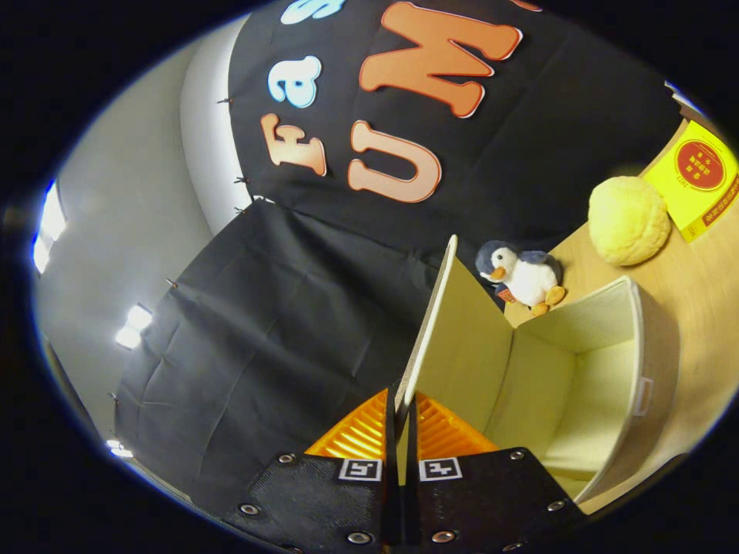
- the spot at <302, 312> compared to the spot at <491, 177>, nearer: spot at <491, 177>
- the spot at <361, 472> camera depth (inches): 2
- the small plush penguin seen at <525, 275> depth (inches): 18
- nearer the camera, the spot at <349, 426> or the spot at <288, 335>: spot at <349, 426>
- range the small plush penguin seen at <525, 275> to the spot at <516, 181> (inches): 12
